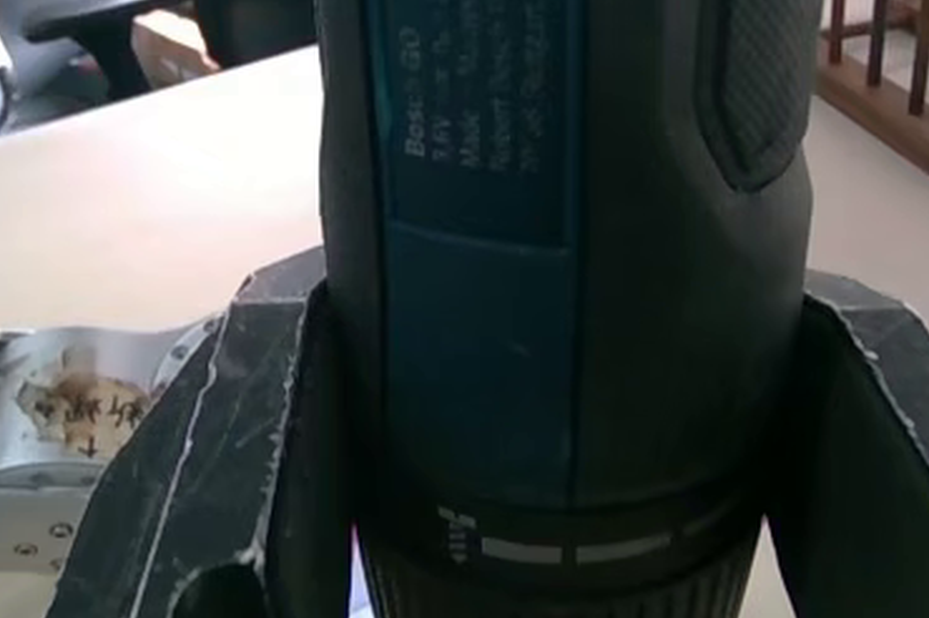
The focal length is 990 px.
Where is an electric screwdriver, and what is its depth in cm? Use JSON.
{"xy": [543, 207], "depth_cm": 6.3}
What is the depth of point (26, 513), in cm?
24.9
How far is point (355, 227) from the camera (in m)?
0.07
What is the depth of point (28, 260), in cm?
50.5
